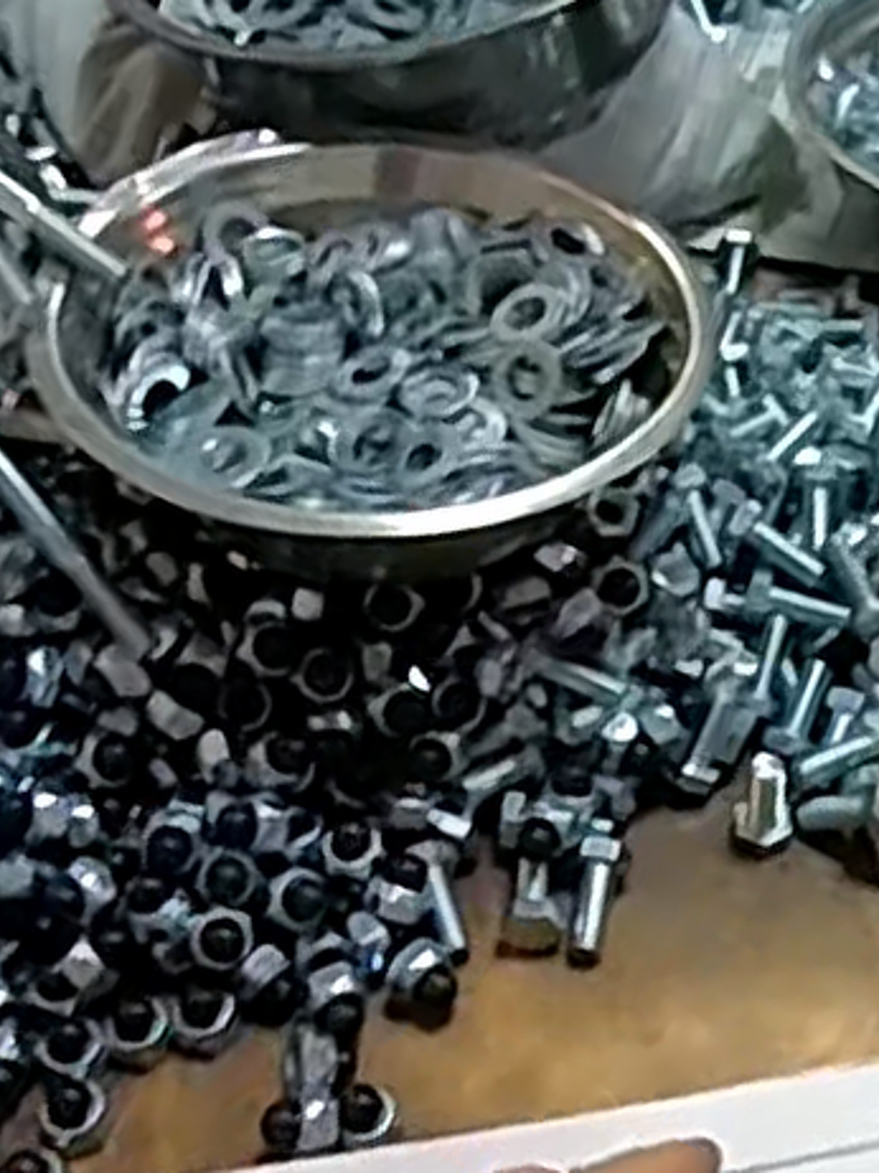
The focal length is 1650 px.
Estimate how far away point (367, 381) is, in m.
0.453
